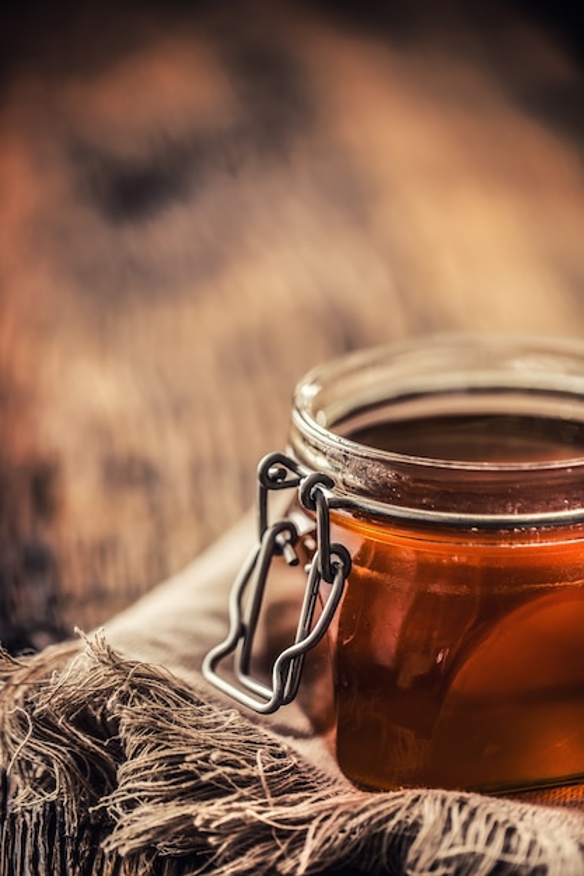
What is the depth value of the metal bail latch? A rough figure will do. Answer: 0.42 meters, roughly.
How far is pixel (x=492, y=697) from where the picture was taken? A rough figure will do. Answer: About 0.38 meters.
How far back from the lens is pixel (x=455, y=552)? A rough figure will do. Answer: I'd estimate 0.38 meters.
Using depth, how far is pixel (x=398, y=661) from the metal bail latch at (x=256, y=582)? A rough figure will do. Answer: It comes to 0.05 meters.
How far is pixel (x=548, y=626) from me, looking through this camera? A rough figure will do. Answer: I'd say 0.38 meters.
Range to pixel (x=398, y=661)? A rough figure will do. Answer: About 0.38 meters from the camera.
